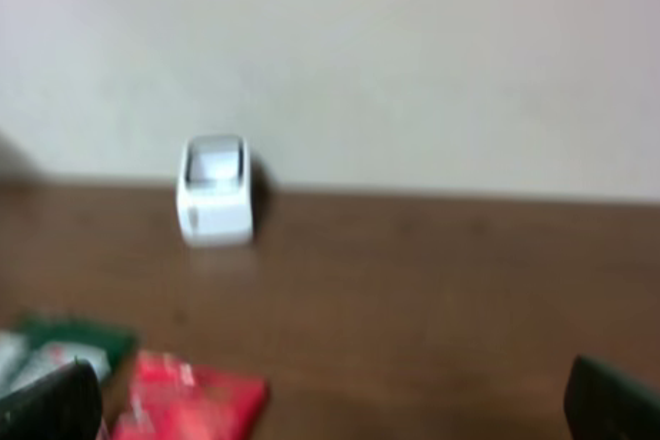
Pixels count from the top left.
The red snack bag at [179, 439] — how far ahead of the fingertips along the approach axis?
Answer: The red snack bag at [179, 439] is 16.0 centimetres ahead.
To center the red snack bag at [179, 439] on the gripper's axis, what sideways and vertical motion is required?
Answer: To line the gripper up with the red snack bag at [179, 439] in its own frame, it should move 10.3 centimetres to the left and 19.5 centimetres down.
